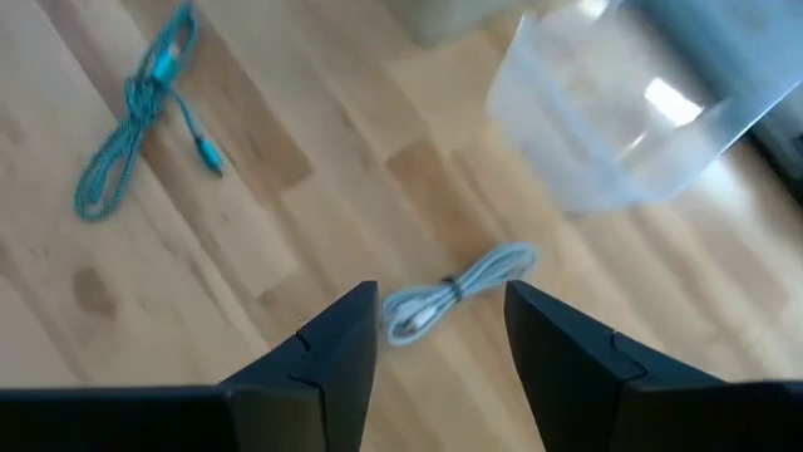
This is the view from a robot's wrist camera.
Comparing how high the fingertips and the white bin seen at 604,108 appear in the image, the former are lower.
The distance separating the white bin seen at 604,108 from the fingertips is 0.291 metres.
